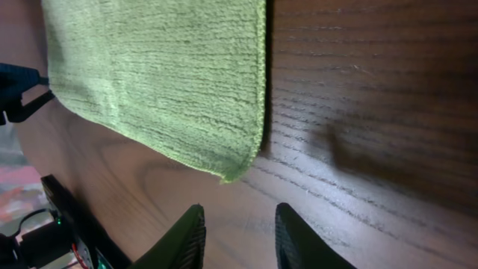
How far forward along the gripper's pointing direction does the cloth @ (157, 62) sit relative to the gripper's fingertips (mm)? 97 millimeters
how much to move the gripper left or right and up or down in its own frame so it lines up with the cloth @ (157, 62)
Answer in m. 0.054 meters left, then 0.047 meters up
